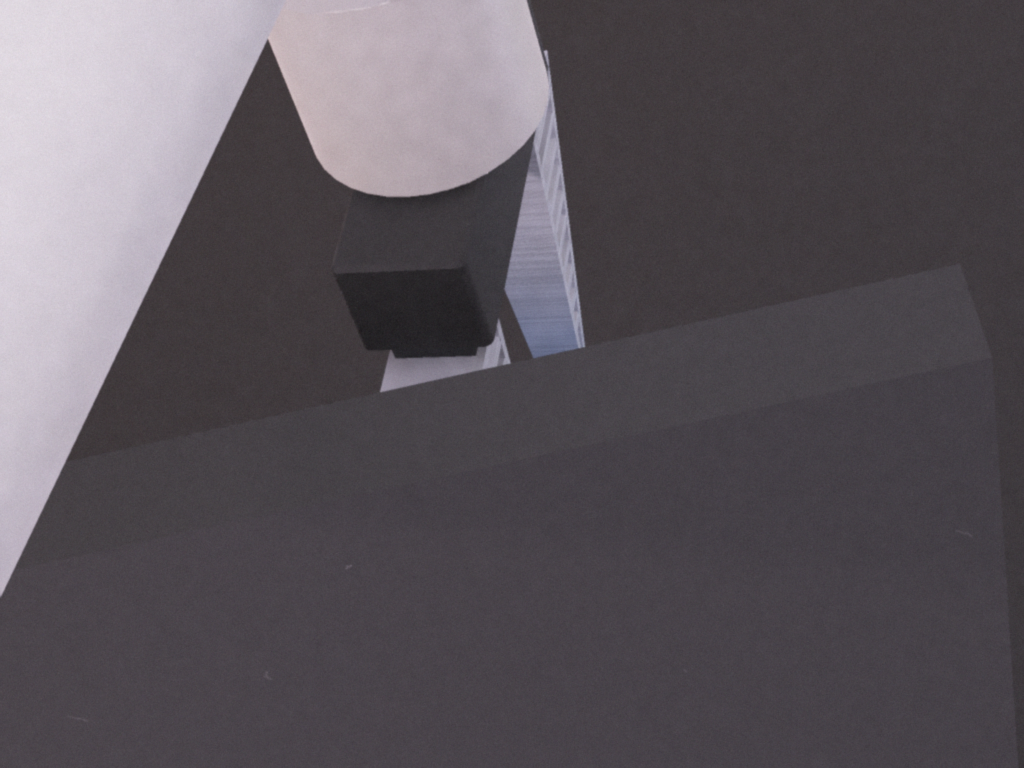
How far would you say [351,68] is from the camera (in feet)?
1.571

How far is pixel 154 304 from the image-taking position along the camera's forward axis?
241.1 centimetres

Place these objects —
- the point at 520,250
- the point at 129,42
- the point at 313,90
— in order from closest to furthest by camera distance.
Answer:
the point at 129,42 < the point at 313,90 < the point at 520,250

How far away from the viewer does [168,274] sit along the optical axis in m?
2.438

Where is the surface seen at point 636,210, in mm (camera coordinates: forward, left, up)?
(2339, -141, 196)

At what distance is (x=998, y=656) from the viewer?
0.373 metres

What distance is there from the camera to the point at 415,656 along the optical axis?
35.5cm

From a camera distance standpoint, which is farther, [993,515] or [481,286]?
[481,286]

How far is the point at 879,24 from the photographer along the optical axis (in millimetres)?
2450

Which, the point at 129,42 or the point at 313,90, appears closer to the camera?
the point at 129,42

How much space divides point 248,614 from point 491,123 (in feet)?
0.632

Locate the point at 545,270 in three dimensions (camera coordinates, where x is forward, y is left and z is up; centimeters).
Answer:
(62.1, -1.0, 3.4)

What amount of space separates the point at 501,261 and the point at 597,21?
82.00 inches

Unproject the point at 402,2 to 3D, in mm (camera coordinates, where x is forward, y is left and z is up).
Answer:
(465, 25, 86)

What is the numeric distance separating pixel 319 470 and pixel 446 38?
17.8 centimetres

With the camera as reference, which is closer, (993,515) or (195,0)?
(195,0)

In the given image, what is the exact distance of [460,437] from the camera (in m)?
0.323

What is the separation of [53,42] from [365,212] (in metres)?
0.236

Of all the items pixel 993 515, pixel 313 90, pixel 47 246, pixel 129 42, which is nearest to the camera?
pixel 47 246

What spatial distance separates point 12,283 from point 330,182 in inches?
88.23

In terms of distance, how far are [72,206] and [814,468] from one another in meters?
0.125

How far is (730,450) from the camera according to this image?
32.1 cm

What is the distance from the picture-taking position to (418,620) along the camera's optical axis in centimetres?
34.7
